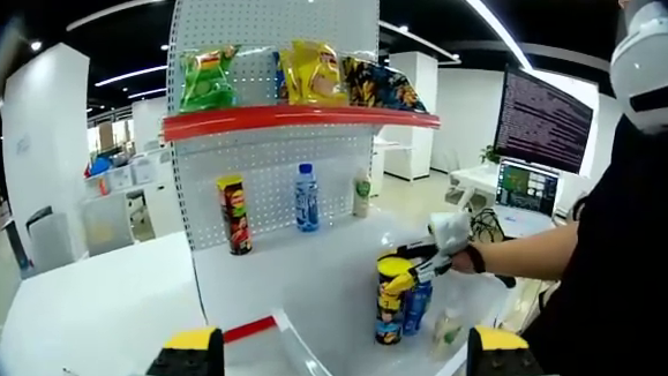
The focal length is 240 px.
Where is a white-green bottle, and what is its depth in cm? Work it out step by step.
Position in the image: (362, 183)
Edges: (361, 168), (361, 217)
Apparent span = 217 − 168 = 49 px
Real span ≈ 17.2 cm
Distance from the camera = focal length × real span / apparent span = 240 × 17.2 / 49 = 84.2 cm
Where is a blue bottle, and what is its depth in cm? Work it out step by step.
Position in the image: (306, 189)
Edges: (306, 163), (306, 231)
Apparent span = 231 − 163 = 68 px
Real span ≈ 20.9 cm
Distance from the camera = focal length × real span / apparent span = 240 × 20.9 / 68 = 73.8 cm
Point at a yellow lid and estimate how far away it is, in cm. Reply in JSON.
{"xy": [390, 267], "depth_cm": 47.8}
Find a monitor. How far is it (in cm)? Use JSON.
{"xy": [543, 125], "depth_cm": 69.7}
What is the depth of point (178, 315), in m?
0.568
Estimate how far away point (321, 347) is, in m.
0.512
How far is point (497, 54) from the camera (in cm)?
323.8
